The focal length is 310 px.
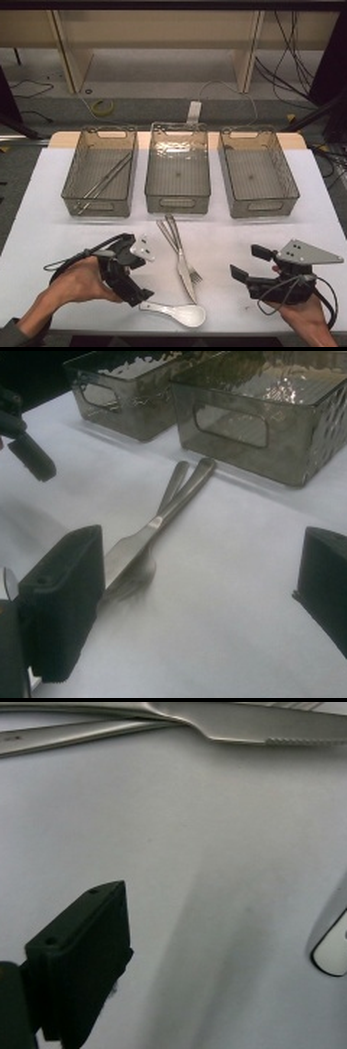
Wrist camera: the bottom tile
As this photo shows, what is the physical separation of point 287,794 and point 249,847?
32mm

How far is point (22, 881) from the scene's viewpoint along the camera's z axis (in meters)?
0.159

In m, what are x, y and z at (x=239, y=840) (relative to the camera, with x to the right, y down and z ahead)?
(0.031, -0.017, 0.146)

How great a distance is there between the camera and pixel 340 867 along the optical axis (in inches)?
5.38

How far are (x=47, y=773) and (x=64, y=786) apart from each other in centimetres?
1.2

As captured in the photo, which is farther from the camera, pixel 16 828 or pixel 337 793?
pixel 16 828

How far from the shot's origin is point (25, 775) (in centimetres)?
16.8

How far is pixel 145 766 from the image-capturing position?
0.522 feet

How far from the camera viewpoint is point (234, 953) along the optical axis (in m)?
0.139

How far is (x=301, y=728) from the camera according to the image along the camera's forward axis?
13.4cm

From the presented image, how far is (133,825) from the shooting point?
15.5 cm

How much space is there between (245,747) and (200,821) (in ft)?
0.145

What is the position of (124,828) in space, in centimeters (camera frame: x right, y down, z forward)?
(-2.2, -2.2, 15.6)

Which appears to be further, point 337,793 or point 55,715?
point 55,715

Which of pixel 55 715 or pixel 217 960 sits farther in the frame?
pixel 55 715

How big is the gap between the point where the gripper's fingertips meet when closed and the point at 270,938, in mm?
38

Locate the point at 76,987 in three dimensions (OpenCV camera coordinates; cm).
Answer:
(-2.0, 2.4, 7.0)

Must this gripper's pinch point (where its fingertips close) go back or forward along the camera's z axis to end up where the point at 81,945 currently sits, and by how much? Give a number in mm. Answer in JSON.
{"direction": "back", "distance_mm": 39}

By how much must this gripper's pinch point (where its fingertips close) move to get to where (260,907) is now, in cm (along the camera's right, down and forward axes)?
(1.3, 0.7, 2.9)

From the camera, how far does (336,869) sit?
13.7cm

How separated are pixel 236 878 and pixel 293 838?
0.111ft

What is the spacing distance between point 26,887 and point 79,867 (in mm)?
26

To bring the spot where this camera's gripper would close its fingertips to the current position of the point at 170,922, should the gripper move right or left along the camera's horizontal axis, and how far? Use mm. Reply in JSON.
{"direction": "left", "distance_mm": 28}

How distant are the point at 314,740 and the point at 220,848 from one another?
64 mm

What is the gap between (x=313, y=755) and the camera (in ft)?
0.482
